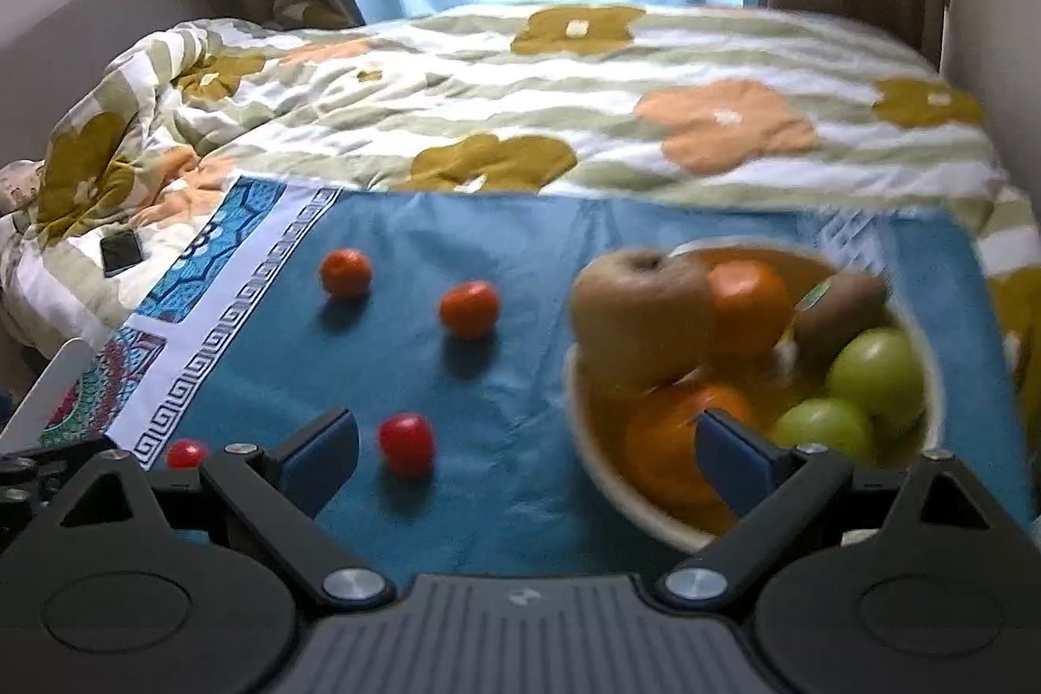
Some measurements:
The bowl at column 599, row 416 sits 27.5 centimetres from the camera.
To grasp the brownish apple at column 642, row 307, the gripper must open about 6.7 centimetres.
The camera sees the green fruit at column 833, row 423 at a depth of 22.6 centimetres.
